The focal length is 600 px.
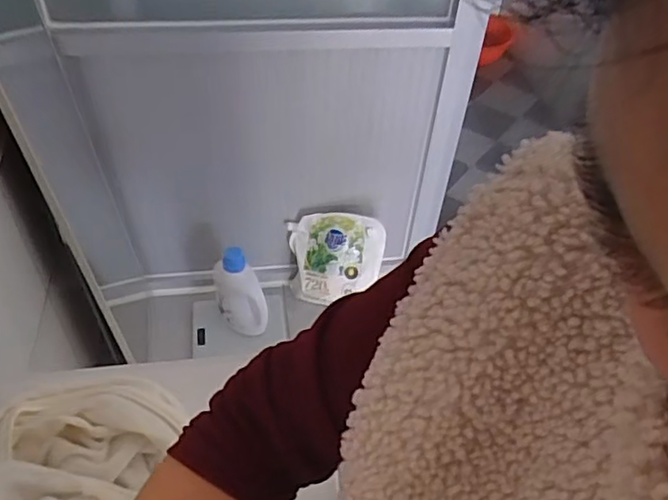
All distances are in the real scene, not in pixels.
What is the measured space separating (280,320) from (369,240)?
14.97 inches

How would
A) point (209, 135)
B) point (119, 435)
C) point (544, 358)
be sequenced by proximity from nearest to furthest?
1. point (544, 358)
2. point (119, 435)
3. point (209, 135)

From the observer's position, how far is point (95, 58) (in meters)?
1.337

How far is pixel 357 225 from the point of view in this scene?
1749 mm

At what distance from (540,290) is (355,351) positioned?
0.442 feet

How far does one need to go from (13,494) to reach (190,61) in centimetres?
106.0

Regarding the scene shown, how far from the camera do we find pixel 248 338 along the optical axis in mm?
1780

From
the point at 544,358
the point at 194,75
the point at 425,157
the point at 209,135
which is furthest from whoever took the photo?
the point at 425,157

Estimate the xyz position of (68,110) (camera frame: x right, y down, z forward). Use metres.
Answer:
(-0.627, -0.330, 1.428)

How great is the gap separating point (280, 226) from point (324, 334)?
59.27 inches

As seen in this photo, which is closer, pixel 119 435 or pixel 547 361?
pixel 547 361

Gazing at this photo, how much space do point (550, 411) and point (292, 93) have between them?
1.343 metres

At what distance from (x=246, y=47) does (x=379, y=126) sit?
446 millimetres

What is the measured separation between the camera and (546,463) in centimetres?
24.8

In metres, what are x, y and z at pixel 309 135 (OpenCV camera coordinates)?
(-0.067, -0.311, 1.641)

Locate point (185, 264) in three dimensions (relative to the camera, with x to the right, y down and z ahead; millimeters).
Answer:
(-459, 45, 1872)

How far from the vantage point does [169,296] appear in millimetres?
1919

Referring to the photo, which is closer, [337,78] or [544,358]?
[544,358]

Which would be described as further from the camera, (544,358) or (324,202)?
(324,202)

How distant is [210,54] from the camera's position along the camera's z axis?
1.366 meters

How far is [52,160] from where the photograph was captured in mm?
1507

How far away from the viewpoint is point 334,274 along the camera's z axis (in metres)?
1.820

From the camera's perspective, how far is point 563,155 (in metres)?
0.254
